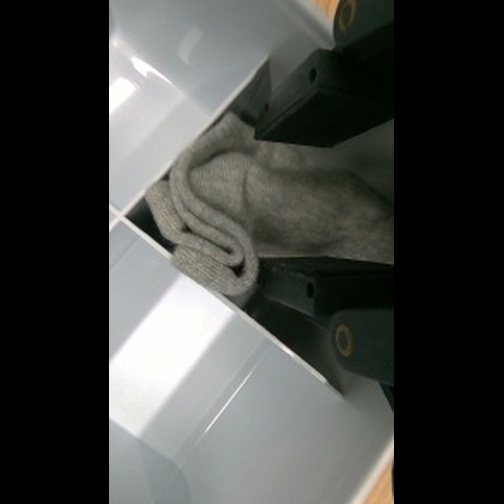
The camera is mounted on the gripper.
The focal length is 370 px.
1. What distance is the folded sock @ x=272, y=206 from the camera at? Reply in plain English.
Maybe 9.0 cm.
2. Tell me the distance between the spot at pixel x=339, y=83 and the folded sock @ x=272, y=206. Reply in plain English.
It's about 3.3 cm.
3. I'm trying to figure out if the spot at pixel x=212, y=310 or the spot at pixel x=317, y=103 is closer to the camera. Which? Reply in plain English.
The spot at pixel x=317, y=103, it seems.
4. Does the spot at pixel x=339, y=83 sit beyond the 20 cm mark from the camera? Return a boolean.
false
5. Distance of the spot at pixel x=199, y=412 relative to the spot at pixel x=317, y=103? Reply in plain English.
It comes to 12.6 cm.
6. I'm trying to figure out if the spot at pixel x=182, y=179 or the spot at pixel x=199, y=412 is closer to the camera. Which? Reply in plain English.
I'd say the spot at pixel x=182, y=179.
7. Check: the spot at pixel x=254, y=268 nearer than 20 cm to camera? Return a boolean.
true
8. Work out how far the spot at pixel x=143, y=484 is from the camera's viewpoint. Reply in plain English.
It's about 12.5 cm away.
